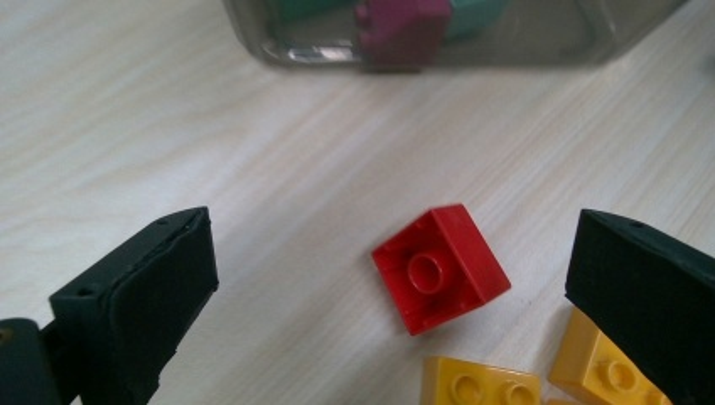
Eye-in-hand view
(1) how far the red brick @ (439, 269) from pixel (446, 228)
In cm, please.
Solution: 1.3 cm
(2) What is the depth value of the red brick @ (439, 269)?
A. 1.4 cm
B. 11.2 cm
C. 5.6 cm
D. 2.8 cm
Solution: B
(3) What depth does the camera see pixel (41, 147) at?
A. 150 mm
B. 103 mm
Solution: A
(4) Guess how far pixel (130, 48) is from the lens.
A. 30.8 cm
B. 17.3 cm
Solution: B
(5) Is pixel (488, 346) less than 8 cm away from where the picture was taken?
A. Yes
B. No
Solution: B
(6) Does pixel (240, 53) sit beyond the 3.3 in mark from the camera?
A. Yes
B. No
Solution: A
